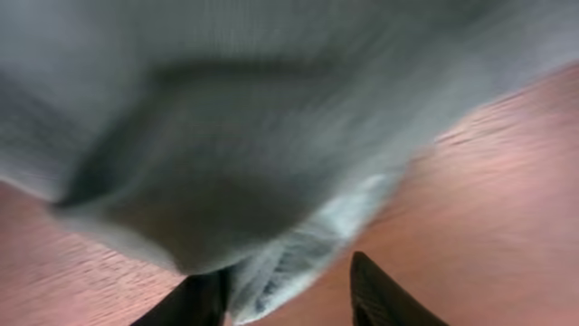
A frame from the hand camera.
1. The cloth seen at column 218, row 122 — left of the gripper or not?
Yep.
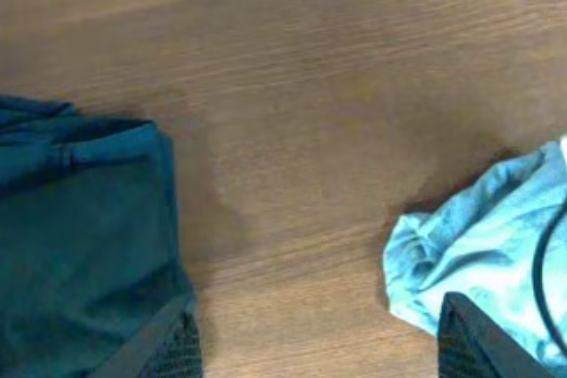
2. The cloth seen at column 456, row 249 — left of the gripper or not?
Nope.
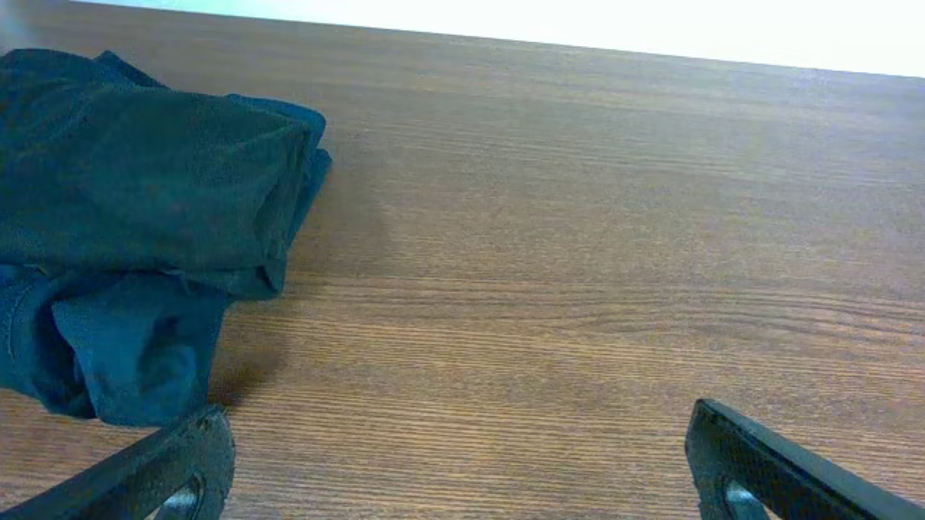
3. The cloth seen at column 162, row 179 — left of the gripper or not?
Yep.
